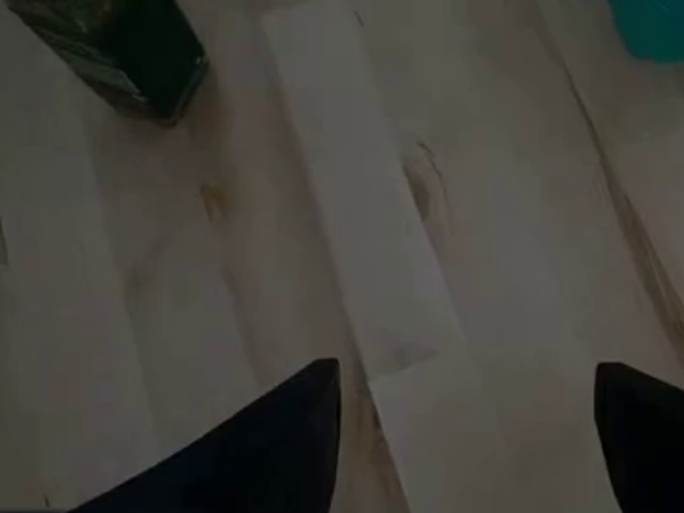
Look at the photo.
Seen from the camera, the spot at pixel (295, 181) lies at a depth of 11.6 inches.
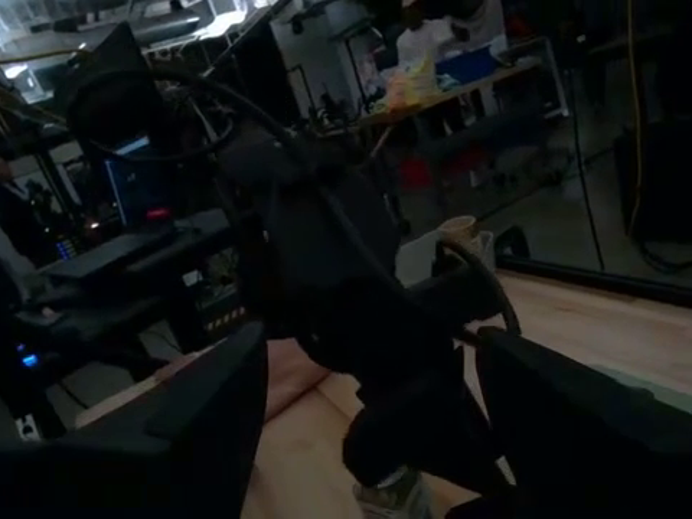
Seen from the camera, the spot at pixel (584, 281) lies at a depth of 27.3 inches.
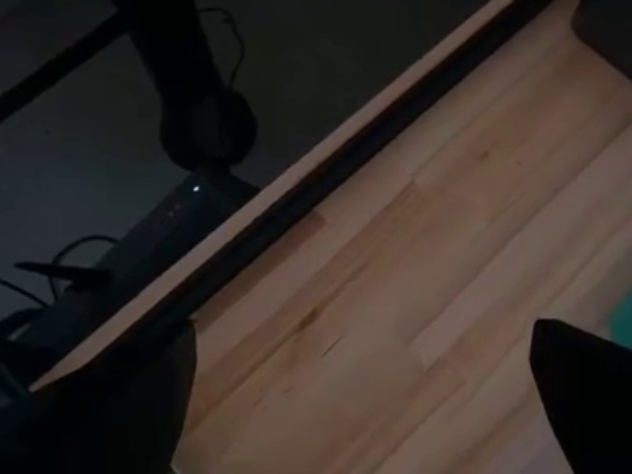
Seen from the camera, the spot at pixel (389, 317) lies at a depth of 16.5 inches.
